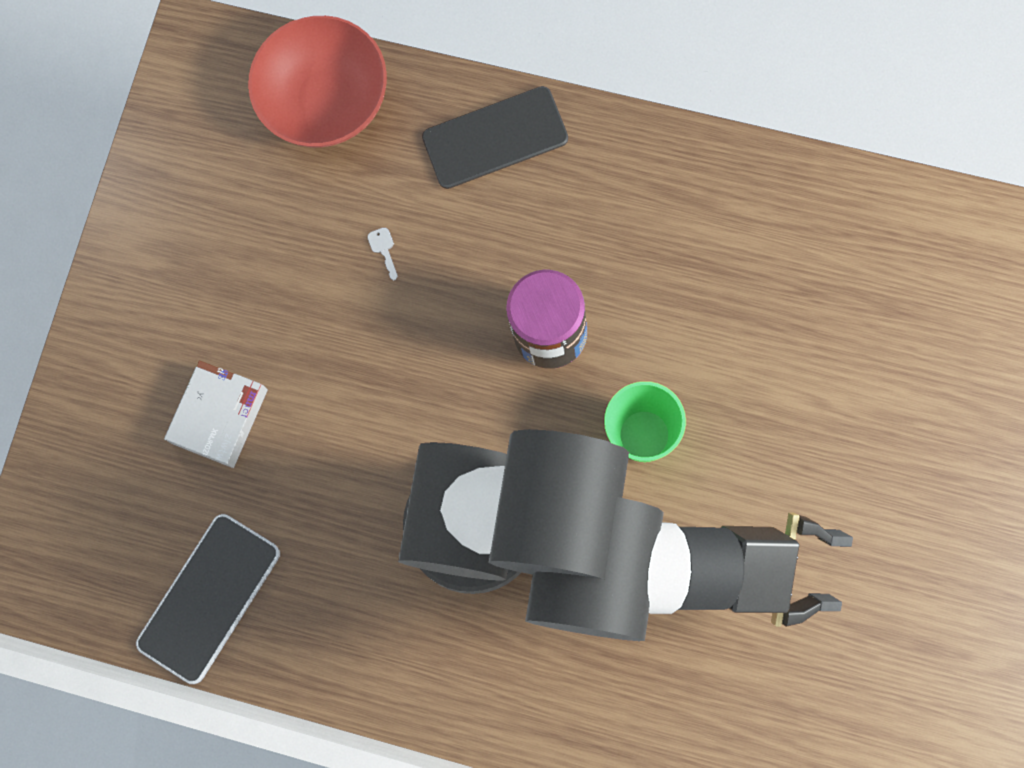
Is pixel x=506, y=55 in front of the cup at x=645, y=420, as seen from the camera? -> No
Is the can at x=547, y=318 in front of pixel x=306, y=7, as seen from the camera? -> Yes
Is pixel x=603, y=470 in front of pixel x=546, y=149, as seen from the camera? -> Yes
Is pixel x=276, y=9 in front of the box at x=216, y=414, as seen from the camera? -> No
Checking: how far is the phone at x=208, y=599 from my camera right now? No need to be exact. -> 1.6 m
